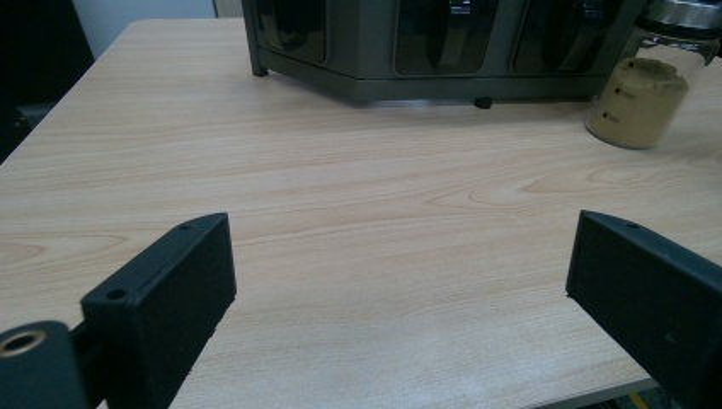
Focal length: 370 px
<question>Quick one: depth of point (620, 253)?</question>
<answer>8.3 centimeters</answer>
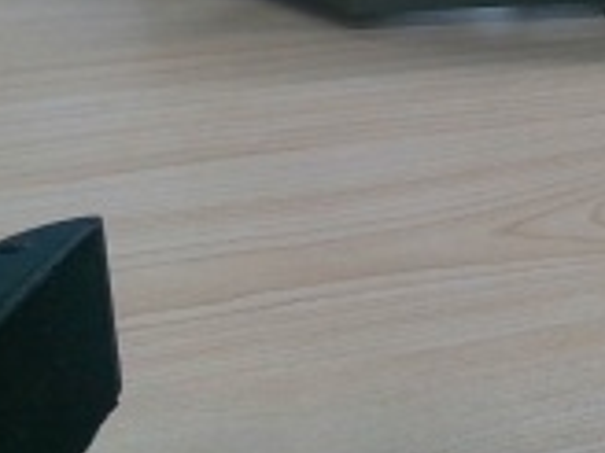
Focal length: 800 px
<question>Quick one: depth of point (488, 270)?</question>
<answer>22.5 centimeters</answer>
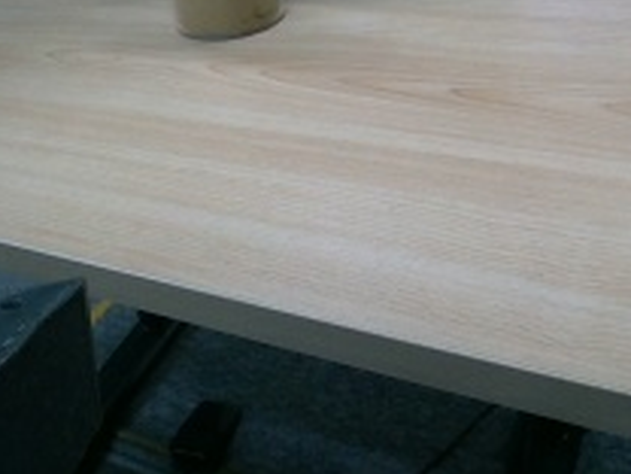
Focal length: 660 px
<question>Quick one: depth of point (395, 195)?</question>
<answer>22.9 centimeters</answer>
